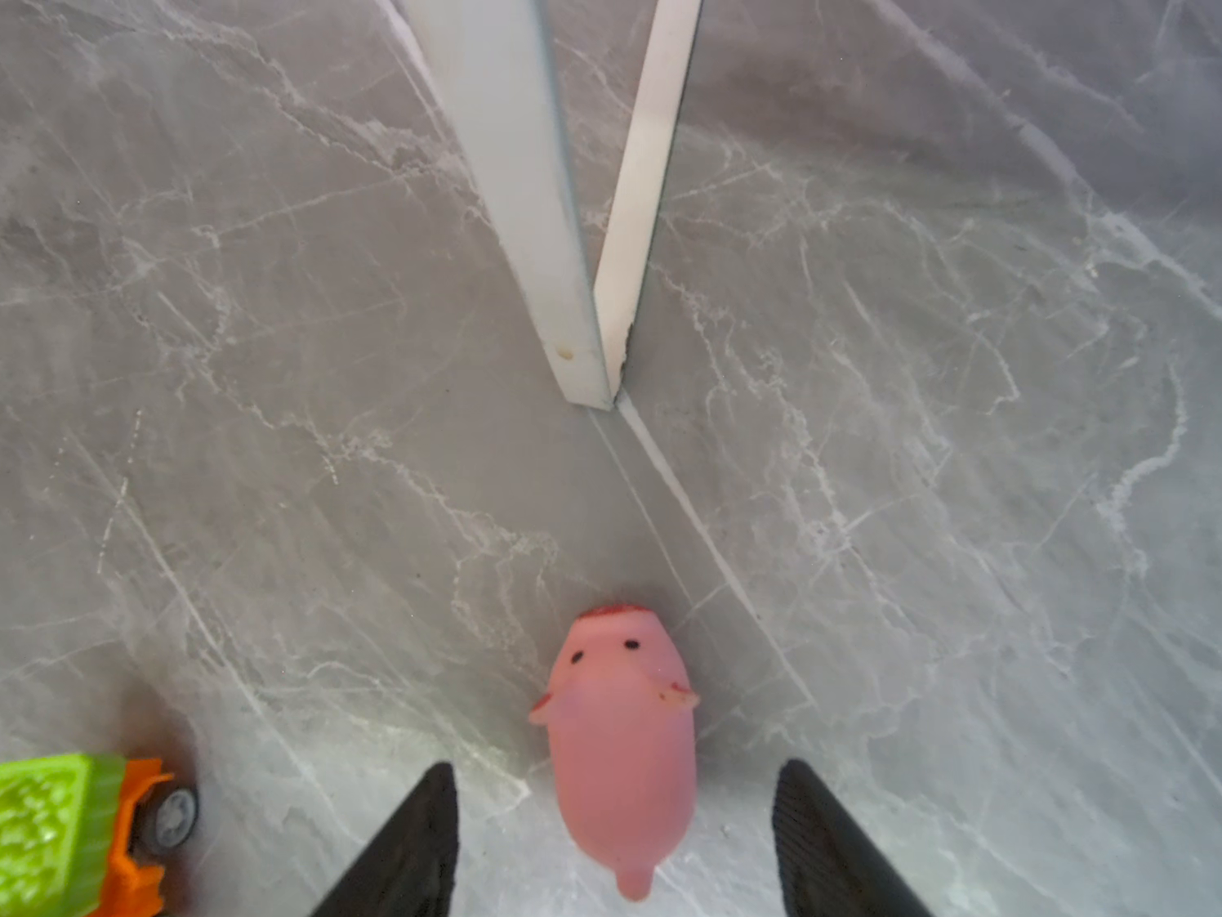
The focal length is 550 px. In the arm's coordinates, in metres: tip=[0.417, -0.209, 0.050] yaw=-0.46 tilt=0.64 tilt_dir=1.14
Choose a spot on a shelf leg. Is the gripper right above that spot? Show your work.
Shelf leg: pixel (534, 212)
Going straight down, the gripper lands at: (616, 782)
Gap right in the image ≈ -0.007 m
Gap up in the image ≈ 0.073 m
Image right, in the arm's axes = (cos(yaw), sin(yaw)) = (cos(-0.46), sin(-0.46)) = (0.896, -0.444)
Image up, in the arm's axes = (-sin(yaw), cos(yaw)) = (0.444, 0.896)
Move = gap right × image right + gap up × image up = -0.007 × (0.896, -0.444) + 0.073 × (0.444, 0.896) = (0.026, 0.069) m
Target = tip + move = (0.417, -0.209) + (0.026, 0.069) = (0.443, -0.140) m
Distance to move = √(0.026² + 0.069²) = 0.074 m
Lined up (within 0.02 m)? 0.074 ≥ 0.02, so no
